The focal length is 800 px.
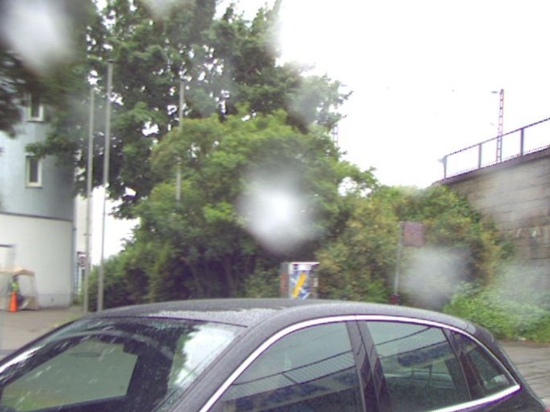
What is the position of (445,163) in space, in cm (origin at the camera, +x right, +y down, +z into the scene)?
(731, -172, 3745)

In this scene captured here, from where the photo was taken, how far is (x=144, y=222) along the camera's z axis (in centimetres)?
2011

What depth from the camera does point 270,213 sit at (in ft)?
66.2

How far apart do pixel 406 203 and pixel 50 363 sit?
66.9 feet

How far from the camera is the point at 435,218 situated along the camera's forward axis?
2148 centimetres

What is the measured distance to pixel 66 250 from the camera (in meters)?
33.7

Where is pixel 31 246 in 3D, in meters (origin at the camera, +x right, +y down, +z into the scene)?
(-10.01, 1.54, 32.13)

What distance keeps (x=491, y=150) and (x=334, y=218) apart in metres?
15.6

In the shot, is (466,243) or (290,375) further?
(466,243)

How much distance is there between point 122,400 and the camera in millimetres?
3972

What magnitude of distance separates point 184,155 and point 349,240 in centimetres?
448

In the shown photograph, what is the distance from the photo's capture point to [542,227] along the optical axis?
2983 cm

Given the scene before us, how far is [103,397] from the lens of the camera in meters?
3.90

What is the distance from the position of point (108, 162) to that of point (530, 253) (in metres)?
15.9

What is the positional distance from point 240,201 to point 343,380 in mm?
16722

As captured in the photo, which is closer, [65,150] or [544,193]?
[544,193]

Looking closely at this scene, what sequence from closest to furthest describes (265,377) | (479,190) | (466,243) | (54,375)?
(265,377), (54,375), (466,243), (479,190)

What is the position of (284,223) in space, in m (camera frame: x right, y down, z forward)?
(0.18, 0.44, 20.08)

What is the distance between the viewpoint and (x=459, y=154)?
38.2m

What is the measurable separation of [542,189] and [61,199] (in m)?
19.5

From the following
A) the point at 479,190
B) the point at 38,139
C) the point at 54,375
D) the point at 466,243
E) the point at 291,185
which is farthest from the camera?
the point at 479,190

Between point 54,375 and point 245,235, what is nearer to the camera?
point 54,375

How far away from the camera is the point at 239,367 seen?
286cm
